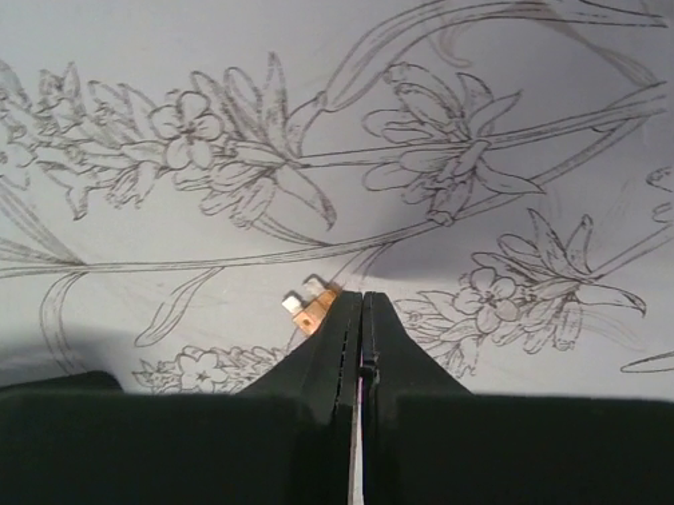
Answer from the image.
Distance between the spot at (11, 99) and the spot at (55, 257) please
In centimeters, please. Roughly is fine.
5 cm
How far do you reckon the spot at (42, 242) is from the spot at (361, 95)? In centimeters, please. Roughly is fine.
11 cm
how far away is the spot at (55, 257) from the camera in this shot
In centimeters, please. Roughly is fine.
18 cm
